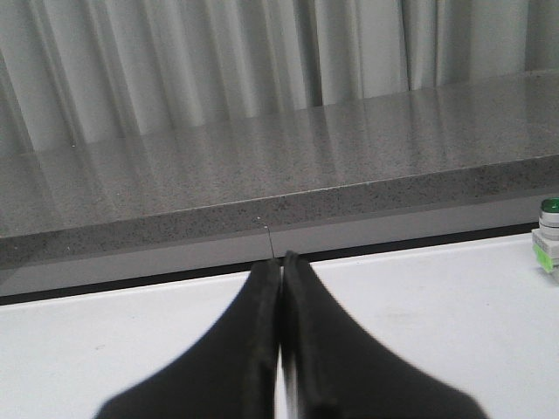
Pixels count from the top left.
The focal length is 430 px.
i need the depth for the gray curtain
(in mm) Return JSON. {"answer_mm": 1084}
